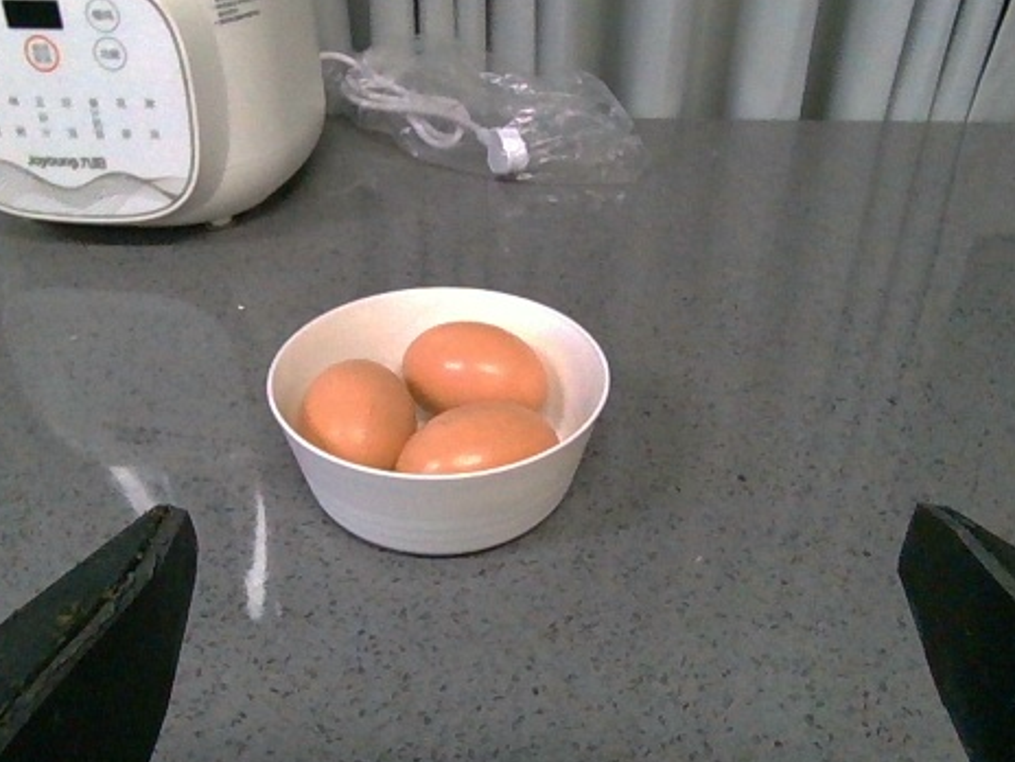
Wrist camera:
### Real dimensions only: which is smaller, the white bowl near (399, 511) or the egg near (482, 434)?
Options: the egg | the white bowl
the egg

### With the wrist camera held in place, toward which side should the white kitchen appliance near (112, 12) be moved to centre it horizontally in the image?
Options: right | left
right

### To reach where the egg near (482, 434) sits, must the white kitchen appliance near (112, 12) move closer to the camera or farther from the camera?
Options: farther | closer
closer

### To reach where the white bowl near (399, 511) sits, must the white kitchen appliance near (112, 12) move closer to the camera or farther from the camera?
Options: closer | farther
closer

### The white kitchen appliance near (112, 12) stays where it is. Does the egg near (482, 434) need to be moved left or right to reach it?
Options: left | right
left

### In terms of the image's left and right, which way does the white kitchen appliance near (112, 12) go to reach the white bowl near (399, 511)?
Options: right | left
right

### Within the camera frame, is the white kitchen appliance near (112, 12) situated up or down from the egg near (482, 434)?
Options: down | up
up

